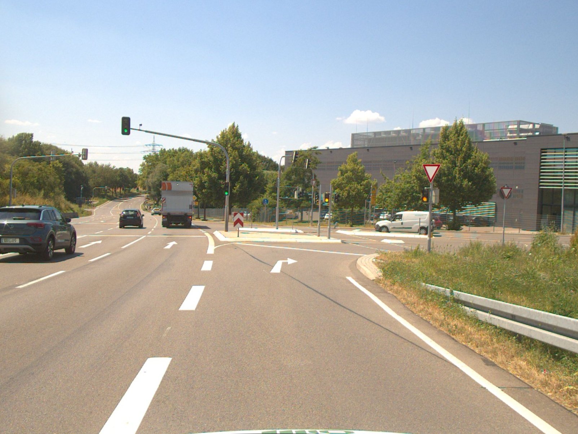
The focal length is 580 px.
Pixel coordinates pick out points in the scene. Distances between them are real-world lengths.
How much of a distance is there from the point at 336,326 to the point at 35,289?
6.08m

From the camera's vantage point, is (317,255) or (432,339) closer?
(432,339)

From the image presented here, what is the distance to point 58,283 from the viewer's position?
12083mm

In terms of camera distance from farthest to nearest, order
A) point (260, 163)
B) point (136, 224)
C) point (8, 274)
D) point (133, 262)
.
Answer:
point (260, 163), point (136, 224), point (133, 262), point (8, 274)

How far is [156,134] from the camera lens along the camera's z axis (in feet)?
119

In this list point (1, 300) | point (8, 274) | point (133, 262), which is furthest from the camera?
point (133, 262)

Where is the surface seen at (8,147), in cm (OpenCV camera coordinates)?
(-2624, -617, 5408)

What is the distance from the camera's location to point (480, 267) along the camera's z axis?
47.6 ft

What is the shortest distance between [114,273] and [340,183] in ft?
161

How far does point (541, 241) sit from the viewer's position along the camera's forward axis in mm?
26263

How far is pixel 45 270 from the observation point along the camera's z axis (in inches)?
563

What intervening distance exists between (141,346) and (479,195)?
50903 millimetres

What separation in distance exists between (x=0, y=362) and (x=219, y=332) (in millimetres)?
2567

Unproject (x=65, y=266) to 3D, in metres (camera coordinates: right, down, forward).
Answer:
(-5.96, 1.25, 15.43)

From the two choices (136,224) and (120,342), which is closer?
(120,342)

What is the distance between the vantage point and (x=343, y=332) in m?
7.52

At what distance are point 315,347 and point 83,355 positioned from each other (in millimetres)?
2478

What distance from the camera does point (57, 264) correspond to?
16.0 m

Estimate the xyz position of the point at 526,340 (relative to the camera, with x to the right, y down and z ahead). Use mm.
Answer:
(2703, 1344, 6713)

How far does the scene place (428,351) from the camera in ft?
21.6

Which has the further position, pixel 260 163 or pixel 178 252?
pixel 260 163

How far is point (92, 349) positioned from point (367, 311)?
14.5 feet

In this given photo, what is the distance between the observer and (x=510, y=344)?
6.85m
